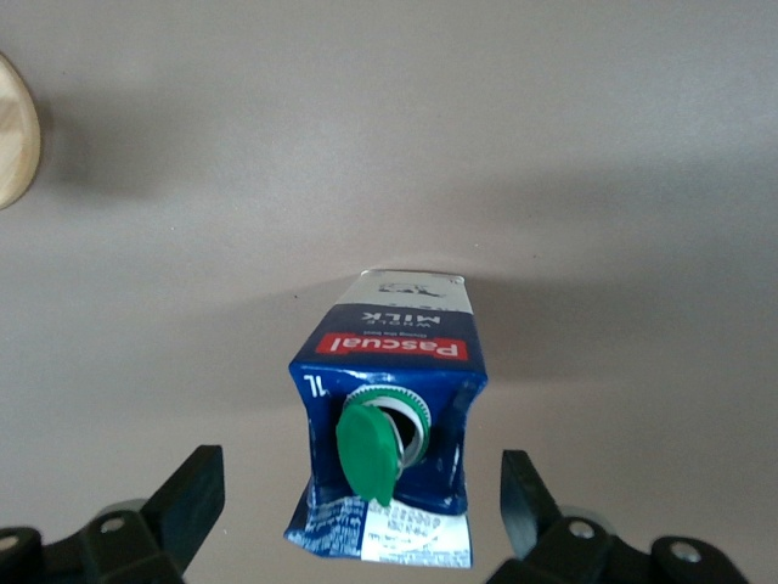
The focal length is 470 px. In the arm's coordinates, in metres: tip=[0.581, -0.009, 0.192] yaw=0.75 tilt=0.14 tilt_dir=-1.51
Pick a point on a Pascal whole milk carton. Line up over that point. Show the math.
Pascal whole milk carton: pixel (390, 374)
Spot straight below the gripper: (363, 475)
Error right in the picture ≈ 0.010 m
Error up in the picture ≈ 0.036 m
Picture right, in the arm's axes = (cos(yaw), sin(yaw)) = (cos(0.75), sin(0.75)) = (0.732, 0.682)
Picture up, in the arm's axes = (-sin(yaw), cos(yaw)) = (-0.682, 0.732)
Move = error right × picture right + error up × picture up = 0.010 × (0.732, 0.682) + 0.036 × (-0.682, 0.732) = (-0.017, 0.033) m
New position = tip + move = (0.581, -0.009) + (-0.017, 0.033) = (0.564, 0.024) m
Length of the move = √((-0.017)² + 0.033²) = 0.037 m
Lined up already (within 0.02 m)? 0.037 ≥ 0.02, so no
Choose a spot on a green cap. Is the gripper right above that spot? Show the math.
Green cap: pixel (368, 449)
Spot straight below the gripper: (363, 475)
Error right in the picture ≈ 0.004 m
Error up in the picture ≈ 0.018 m
Picture right, in the arm's axes = (cos(yaw), sin(yaw)) = (cos(0.75), sin(0.75)) = (0.732, 0.682)
Picture up, in the arm's axes = (-sin(yaw), cos(yaw)) = (-0.682, 0.732)
Move = error right × picture right + error up × picture up = 0.004 × (0.732, 0.682) + 0.018 × (-0.682, 0.732) = (-0.009, 0.016) m
New position = tip + move = (0.581, -0.009) + (-0.009, 0.016) = (0.572, 0.007) m
Length of the move = √((-0.009)² + 0.016²) = 0.018 m
Lined up (within 0.02 m)? 0.018 < 0.02, so yes
